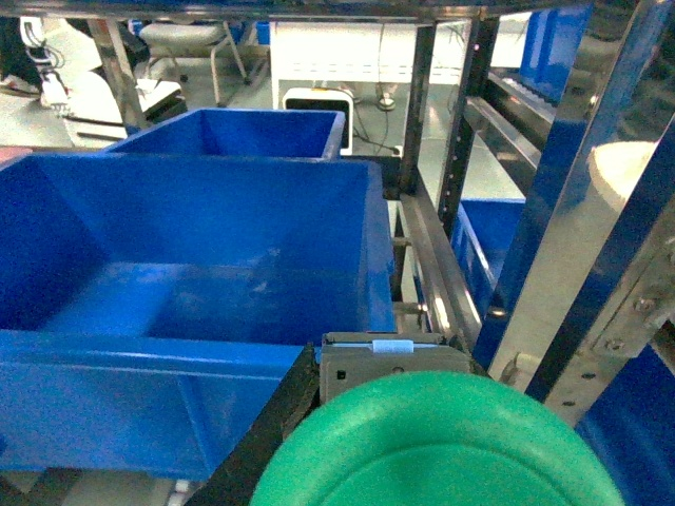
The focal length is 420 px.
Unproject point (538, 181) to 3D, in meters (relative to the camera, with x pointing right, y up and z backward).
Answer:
(0.115, 0.047, -0.250)

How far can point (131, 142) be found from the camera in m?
0.696

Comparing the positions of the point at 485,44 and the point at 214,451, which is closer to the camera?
the point at 214,451

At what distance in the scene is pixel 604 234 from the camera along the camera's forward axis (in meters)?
0.240

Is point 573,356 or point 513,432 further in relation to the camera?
point 573,356

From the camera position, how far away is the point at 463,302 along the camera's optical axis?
0.599m

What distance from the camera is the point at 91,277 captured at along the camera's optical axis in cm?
61.0

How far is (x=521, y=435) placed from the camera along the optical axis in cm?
6.9

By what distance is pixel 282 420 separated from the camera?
0.240 ft

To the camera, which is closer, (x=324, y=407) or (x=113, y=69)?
(x=324, y=407)

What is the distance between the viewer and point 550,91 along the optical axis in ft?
2.771

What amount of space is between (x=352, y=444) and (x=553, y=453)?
0.104 ft

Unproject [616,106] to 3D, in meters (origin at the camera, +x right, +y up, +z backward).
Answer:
(0.125, 0.071, -0.193)

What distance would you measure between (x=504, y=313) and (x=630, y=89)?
0.530 feet

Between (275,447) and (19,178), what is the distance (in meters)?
0.638

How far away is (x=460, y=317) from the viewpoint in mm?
576

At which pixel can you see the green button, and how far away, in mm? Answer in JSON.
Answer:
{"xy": [439, 448], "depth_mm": 65}

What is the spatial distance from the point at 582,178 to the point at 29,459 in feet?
1.502
